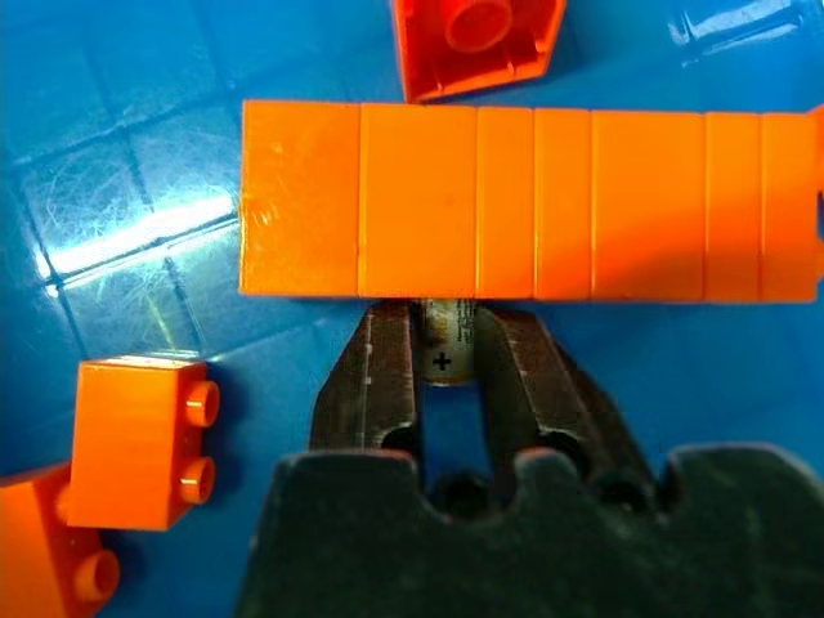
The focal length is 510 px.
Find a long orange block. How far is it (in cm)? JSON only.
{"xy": [545, 205], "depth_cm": 8.2}
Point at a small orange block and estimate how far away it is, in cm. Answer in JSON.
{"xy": [142, 473], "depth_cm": 8.9}
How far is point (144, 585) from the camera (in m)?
0.10
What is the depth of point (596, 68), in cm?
11.1
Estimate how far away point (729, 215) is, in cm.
8.4
